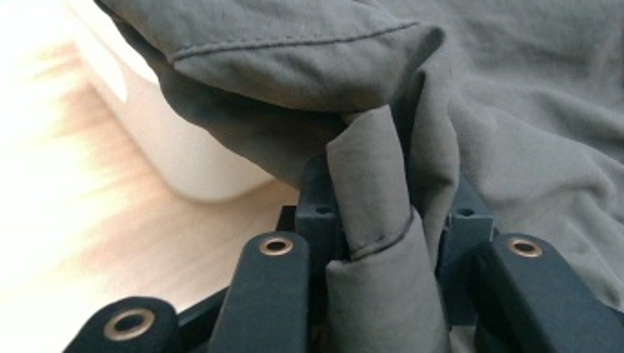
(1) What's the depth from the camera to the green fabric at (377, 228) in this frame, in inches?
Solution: 3.0 in
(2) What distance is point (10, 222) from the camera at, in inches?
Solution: 9.1 in
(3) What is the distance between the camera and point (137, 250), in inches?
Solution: 8.9 in
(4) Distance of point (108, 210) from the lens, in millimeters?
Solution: 243 mm
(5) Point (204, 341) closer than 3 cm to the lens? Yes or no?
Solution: No
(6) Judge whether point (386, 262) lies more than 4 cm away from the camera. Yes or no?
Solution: Yes
